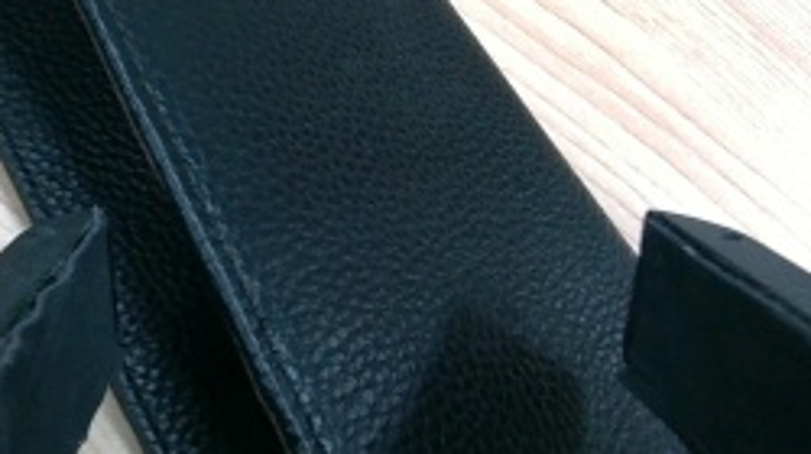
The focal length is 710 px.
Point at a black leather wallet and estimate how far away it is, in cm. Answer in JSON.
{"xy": [238, 82], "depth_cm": 10.0}
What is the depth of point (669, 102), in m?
0.17
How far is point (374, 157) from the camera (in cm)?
10.2
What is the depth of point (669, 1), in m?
0.19
